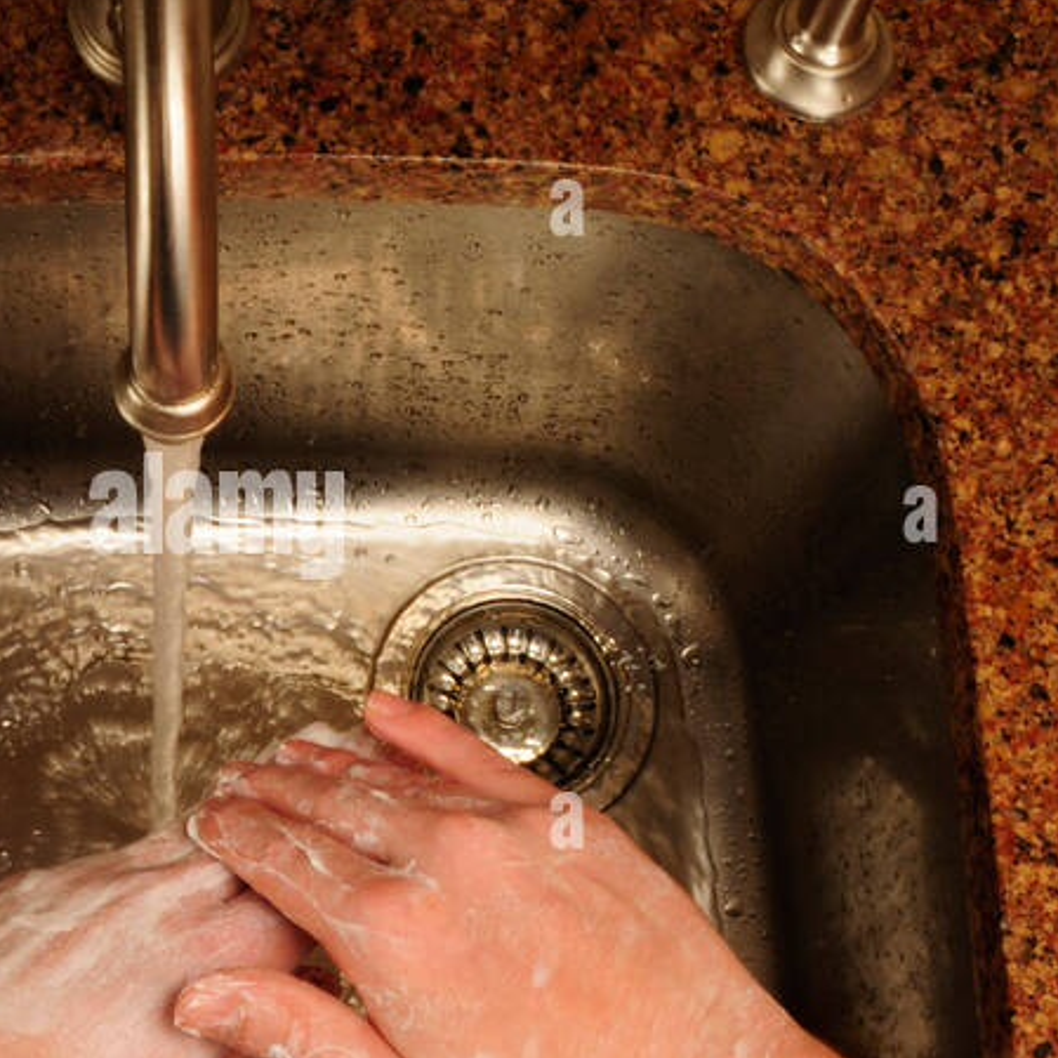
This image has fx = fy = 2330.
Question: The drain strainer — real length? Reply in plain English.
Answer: I make the drain strainer about 11.3 cm.

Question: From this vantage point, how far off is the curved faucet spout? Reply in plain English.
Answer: It's 63.5 cm away.

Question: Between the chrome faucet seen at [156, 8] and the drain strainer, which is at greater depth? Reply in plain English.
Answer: The drain strainer, I'd say.

